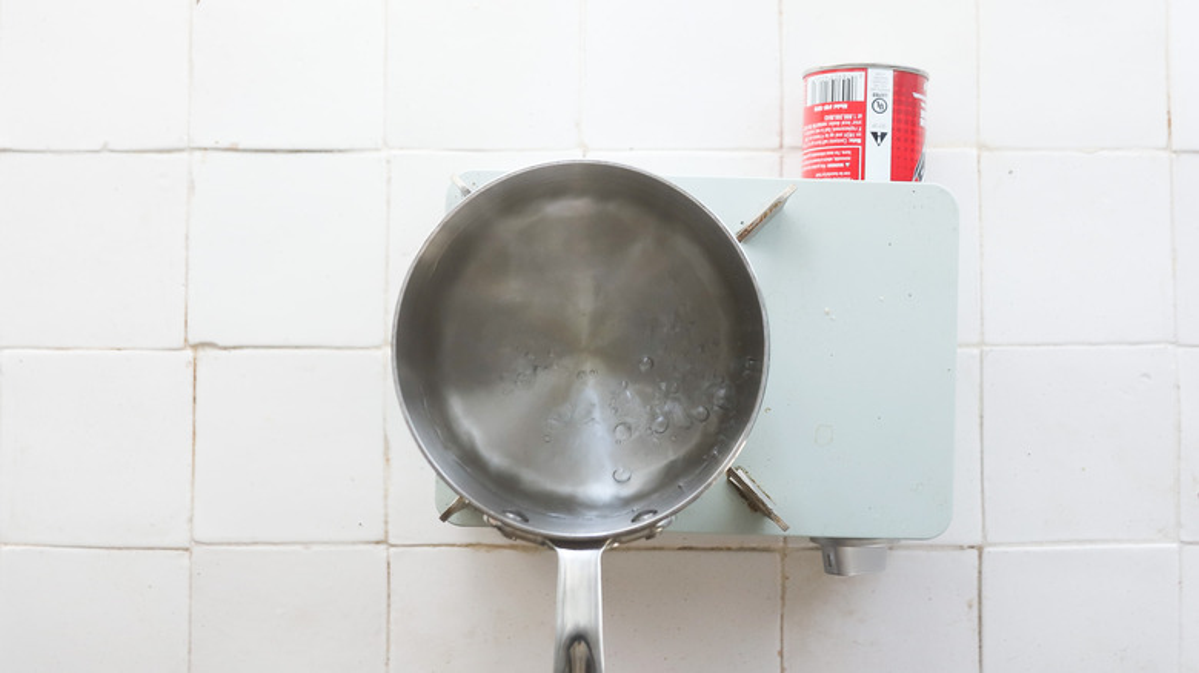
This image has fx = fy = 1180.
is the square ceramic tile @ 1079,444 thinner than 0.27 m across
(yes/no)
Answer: yes
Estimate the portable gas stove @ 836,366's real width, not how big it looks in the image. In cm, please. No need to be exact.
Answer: 28 cm
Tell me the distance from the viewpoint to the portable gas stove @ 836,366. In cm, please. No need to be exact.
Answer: 62 cm
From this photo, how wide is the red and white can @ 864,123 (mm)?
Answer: 64 mm
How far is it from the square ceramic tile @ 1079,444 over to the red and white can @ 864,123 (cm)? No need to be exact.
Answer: 24 cm
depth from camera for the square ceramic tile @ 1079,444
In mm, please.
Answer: 708 mm
